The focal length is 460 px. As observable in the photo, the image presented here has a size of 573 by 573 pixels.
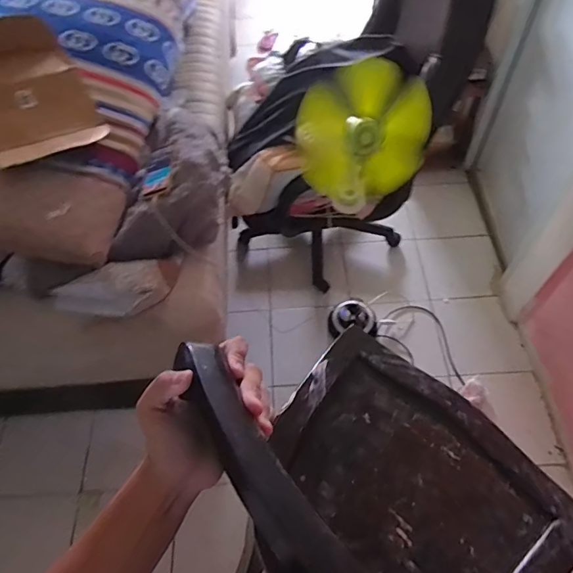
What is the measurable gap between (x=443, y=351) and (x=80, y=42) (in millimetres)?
1507

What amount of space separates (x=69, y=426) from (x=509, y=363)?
1595 mm

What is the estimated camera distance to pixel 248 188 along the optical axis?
138.6 centimetres

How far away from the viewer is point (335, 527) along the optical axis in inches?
23.67

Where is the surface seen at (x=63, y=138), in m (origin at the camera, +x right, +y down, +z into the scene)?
(-0.495, -0.328, 1.027)

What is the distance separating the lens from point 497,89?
1.88 metres

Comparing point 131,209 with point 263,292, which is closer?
point 131,209

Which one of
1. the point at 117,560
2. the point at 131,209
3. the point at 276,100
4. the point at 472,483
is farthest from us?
the point at 276,100

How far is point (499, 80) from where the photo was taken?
1.84 metres

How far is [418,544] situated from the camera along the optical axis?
600mm

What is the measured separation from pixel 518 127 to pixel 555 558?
5.528 feet

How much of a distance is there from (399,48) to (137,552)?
1.39 m

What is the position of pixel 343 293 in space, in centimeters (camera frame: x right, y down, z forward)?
(23.1, 2.8, 186.1)

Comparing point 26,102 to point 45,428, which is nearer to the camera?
point 26,102

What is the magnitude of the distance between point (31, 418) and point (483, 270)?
1811mm

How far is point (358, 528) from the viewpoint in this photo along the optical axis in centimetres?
60.4

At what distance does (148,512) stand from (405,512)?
394 millimetres

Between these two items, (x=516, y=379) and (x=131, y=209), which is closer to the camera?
(x=131, y=209)

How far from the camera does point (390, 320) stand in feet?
5.76

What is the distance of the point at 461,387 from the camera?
63.02 inches

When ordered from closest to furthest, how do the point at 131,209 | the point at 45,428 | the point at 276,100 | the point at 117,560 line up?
the point at 117,560 < the point at 131,209 < the point at 276,100 < the point at 45,428

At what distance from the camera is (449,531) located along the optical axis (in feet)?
2.00

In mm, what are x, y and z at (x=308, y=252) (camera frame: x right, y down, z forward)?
(93, -146, 1956)
